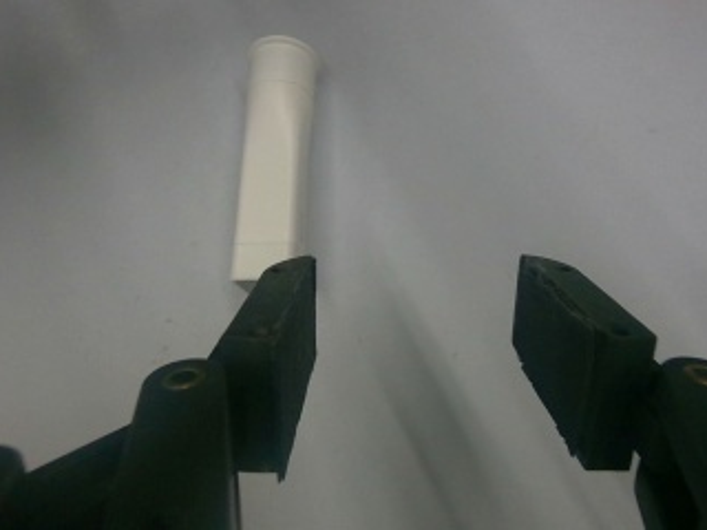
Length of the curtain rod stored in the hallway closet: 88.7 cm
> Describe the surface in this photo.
It is a plain, smooth, light grey or whitish surface with a few faint marks and soft shadows.
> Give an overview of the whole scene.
A slim off-white object with a round end and a squarer end lies on a plain pale surface. The two dark jaws of a gripper reach in from the lower left and lower right, with an open gap between them.
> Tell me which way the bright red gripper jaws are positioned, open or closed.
They're open, but they're dark, nearly black, not red.
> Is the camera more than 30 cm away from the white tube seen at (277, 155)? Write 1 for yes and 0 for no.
0
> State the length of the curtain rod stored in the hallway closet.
The curtain rod is noted as 88.7 cm long.
